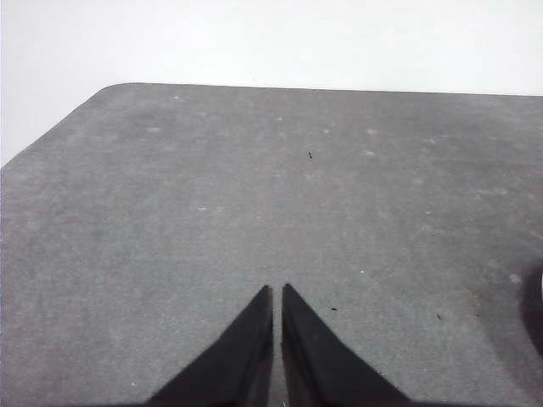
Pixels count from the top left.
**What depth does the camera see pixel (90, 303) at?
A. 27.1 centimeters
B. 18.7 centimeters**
A. 27.1 centimeters

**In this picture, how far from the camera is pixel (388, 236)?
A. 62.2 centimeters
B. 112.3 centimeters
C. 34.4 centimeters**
C. 34.4 centimeters

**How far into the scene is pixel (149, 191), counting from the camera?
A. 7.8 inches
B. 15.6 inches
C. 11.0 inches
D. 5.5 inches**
B. 15.6 inches

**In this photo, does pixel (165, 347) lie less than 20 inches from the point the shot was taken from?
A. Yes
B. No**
A. Yes

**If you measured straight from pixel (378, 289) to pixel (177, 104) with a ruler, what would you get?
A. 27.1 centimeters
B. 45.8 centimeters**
B. 45.8 centimeters

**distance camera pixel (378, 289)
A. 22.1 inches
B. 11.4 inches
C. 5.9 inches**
B. 11.4 inches

